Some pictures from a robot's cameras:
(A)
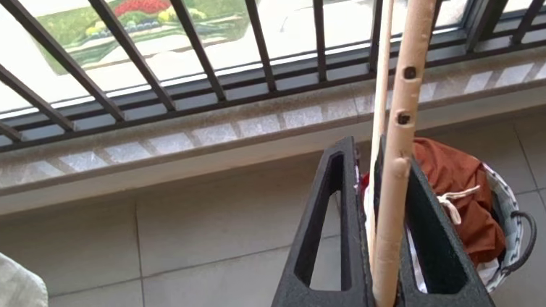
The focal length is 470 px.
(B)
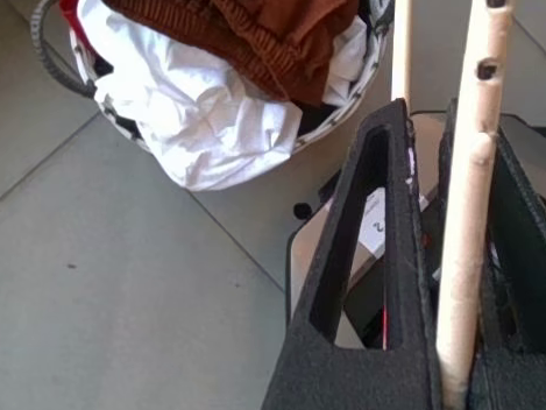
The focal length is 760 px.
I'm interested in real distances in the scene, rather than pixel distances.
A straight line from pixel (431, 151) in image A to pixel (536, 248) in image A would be 0.6m long.
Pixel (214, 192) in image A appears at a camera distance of 1.4m.
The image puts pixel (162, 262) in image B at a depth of 1.2m.
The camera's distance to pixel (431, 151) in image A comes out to 1.0m.
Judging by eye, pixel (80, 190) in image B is 1.2m from the camera.
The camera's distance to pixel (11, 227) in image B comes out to 1.2m.
